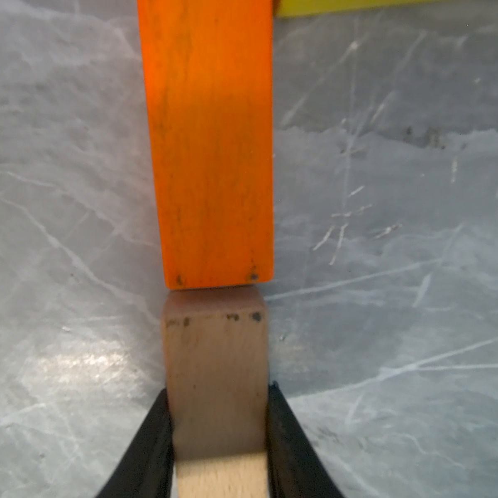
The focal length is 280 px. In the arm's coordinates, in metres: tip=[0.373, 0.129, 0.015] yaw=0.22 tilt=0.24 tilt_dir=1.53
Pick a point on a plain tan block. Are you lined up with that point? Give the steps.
Plain tan block: pixel (216, 358)
Spot straight below the gripper: (223, 403)
Error right in the picture ≈ -0.003 m
Error up in the picture ≈ 0.027 m
Picture right, in the arm's axes = (cos(yaw), sin(yaw)) = (cos(0.22), sin(0.22)) = (0.976, 0.218)
Picture up, in the arm's axes = (-sin(yaw), cos(yaw)) = (-0.218, 0.976)
Move = error right × picture right + error up × picture up = -0.003 × (0.976, 0.218) + 0.027 × (-0.218, 0.976) = (-0.009, 0.026) m
Target = tip + move = (0.373, 0.129) + (-0.009, 0.026) = (0.364, 0.155) m
Distance to move = √((-0.009)² + 0.026²) = 0.028 m
Lined up (within 0.02 m)? 0.028 ≥ 0.02, so no
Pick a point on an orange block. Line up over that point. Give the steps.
Orange block: pixel (210, 152)
Spot straight below the gripper: (223, 403)
Error right in the picture ≈ -0.005 m
Error up in the picture ≈ 0.076 m
Picture right, in the arm's axes = (cos(yaw), sin(yaw)) = (cos(0.22), sin(0.22)) = (0.976, 0.218)
Picture up, in the arm's axes = (-sin(yaw), cos(yaw)) = (-0.218, 0.976)
Move = error right × picture right + error up × picture up = -0.005 × (0.976, 0.218) + 0.076 × (-0.218, 0.976) = (-0.021, 0.073) m
Target = tip + move = (0.373, 0.129) + (-0.021, 0.073) = (0.352, 0.202) m
Distance to move = √((-0.021)² + 0.073²) = 0.076 m
Lined up already (within 0.02 m)? 0.076 ≥ 0.02, so no
